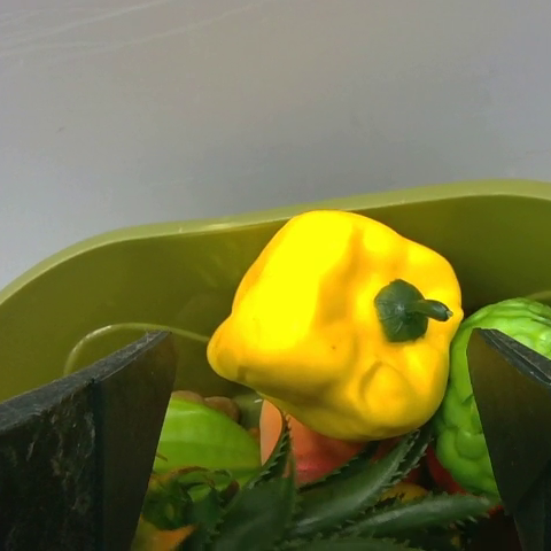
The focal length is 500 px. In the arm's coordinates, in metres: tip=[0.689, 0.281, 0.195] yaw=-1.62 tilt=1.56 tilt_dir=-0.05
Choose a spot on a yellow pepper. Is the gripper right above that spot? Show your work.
Yellow pepper: at (333, 335)
Going straight down, the gripper lands at: (322, 340)
Gap right in the image ≈ 0.003 m
Gap up in the image ≈ 0.002 m
Image right, in the arm's axes = (cos(yaw), sin(yaw)) = (cos(-1.62), sin(-1.62)) = (-0.049, -0.999)
Image up, in the arm's axes = (-sin(yaw), cos(yaw)) = (0.999, -0.049)
Move = gap right × image right + gap up × image up = 0.003 × (-0.049, -0.999) + 0.002 × (0.999, -0.049) = (0.002, -0.003) m
Goal = tip + move = (0.689, 0.281) + (0.002, -0.003) = (0.691, 0.278) m
Distance to move = √(0.002² + (-0.003)²) = 0.004 m
Lined up (within 0.02 m)? 0.004 < 0.02, so yes
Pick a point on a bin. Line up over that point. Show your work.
Bin: at (543, 240)
Going straight down, the gripper lands at: (322, 340)
Gap right in the image ≈ 0.073 m
Gap up in the image ≈ 0.037 m
Image right, in the arm's axes = (cos(yaw), sin(yaw)) = (cos(-1.62), sin(-1.62)) = (-0.049, -0.999)
Image up, in the arm's axes = (-sin(yaw), cos(yaw)) = (0.999, -0.049)
Move = gap right × image right + gap up × image up = 0.073 × (-0.049, -0.999) + 0.037 × (0.999, -0.049) = (0.033, -0.075) m
Goal = tip + move = (0.689, 0.281) + (0.033, -0.075) = (0.722, 0.206) m
Distance to move = √(0.033² + (-0.075)²) = 0.082 m
Already lined up (within 0.02 m)? 0.082 ≥ 0.02, so no
